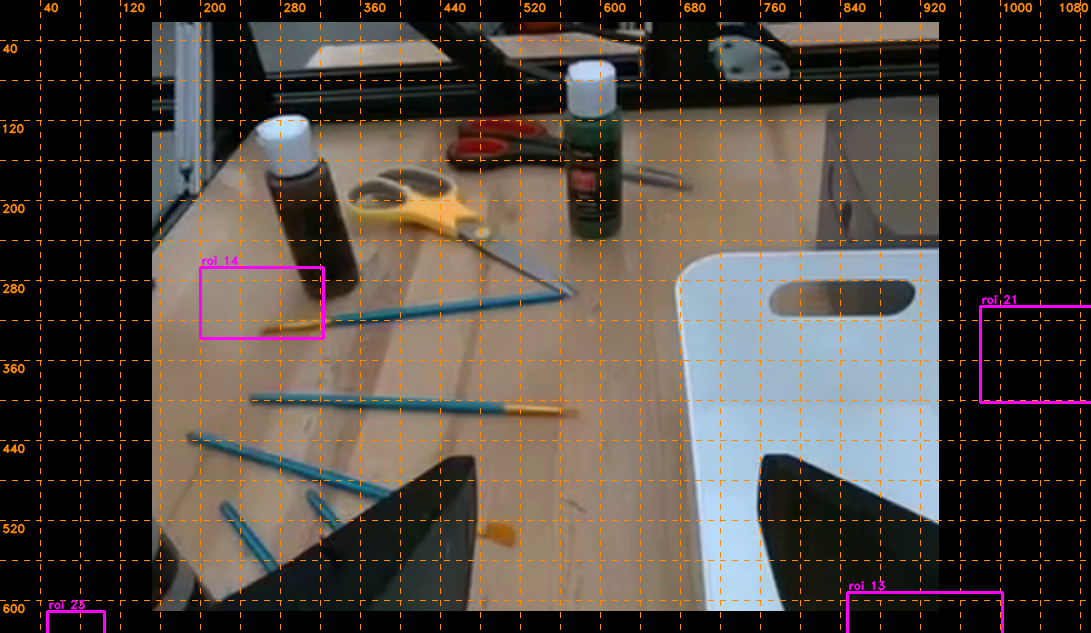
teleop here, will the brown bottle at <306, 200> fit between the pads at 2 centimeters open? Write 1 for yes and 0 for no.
0
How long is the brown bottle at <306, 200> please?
Approx. 10.1 centimeters
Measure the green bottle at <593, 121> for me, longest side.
Approx. 10.0 centimeters
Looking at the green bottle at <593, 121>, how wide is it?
Approx. 3.4 centimeters
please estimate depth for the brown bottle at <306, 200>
Approx. 37.0 centimeters
